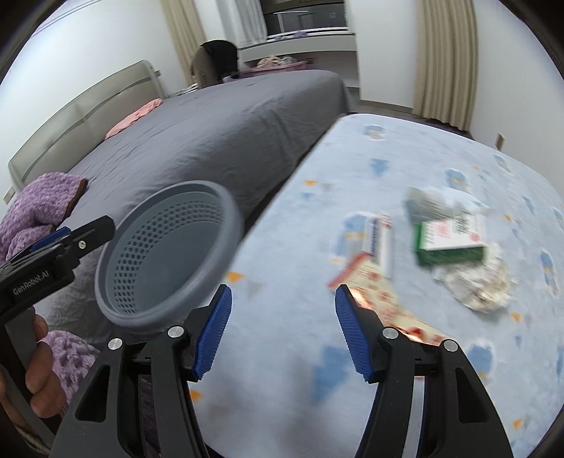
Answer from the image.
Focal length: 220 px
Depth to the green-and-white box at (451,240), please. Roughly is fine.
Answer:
6 in
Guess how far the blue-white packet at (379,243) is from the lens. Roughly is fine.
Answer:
8 in
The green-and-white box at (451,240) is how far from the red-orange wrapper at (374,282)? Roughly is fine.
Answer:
4 in
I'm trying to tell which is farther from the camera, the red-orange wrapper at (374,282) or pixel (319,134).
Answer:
pixel (319,134)
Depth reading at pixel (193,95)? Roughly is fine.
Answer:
49 in
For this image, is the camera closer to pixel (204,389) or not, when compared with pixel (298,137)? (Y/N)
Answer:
Y
